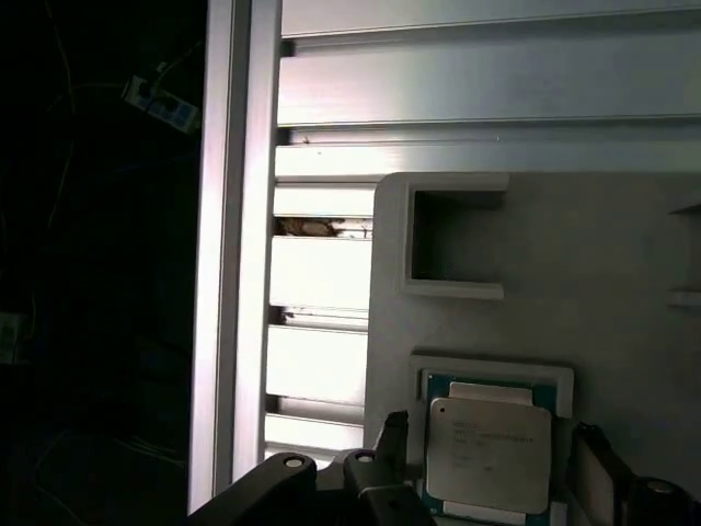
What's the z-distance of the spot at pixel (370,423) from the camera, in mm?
178 millimetres
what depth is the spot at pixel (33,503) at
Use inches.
48.5 inches
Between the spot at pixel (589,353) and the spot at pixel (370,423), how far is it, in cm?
8.8 centimetres
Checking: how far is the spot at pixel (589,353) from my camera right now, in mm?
159 millimetres
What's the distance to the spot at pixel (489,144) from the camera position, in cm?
17.4 centimetres
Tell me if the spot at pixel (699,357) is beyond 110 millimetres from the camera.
yes
